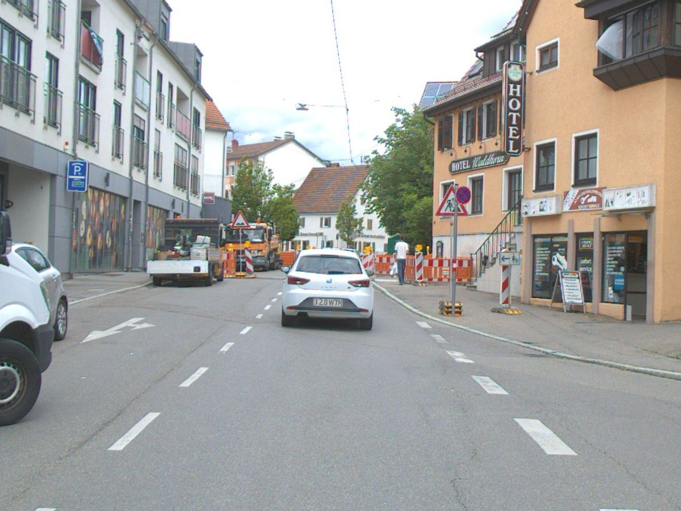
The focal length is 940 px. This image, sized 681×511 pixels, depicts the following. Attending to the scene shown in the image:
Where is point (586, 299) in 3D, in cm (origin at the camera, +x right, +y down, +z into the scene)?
(734, 125, 2780)

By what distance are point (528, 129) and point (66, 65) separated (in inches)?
616

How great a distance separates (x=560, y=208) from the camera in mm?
25594

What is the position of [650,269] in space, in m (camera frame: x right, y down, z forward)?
(7.28, 0.32, 21.81)

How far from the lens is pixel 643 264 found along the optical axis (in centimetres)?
2602

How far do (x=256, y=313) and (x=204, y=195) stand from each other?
41140mm

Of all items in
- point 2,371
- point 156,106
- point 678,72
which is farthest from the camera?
point 156,106

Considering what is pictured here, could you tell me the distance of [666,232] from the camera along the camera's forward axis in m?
21.5

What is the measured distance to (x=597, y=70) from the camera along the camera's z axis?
23.6 meters

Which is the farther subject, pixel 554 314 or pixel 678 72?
pixel 554 314

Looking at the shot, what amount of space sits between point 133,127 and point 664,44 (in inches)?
1033

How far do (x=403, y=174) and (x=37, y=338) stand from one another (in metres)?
46.9

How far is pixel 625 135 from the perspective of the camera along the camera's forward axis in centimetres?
2304

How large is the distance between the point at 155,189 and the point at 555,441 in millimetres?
40943

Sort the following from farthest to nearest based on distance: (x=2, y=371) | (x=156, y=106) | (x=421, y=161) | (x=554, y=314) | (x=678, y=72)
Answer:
(x=421, y=161)
(x=156, y=106)
(x=554, y=314)
(x=678, y=72)
(x=2, y=371)

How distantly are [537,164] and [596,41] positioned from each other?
13.3 ft

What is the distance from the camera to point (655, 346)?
1576cm

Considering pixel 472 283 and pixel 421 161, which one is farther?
pixel 421 161

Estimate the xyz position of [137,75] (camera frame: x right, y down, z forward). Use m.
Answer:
(-8.89, -7.54, 41.71)

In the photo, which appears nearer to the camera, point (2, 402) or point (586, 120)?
point (2, 402)

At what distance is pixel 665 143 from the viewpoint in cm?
2159

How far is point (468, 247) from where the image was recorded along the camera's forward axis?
3832cm

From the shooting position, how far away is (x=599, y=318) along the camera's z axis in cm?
2286
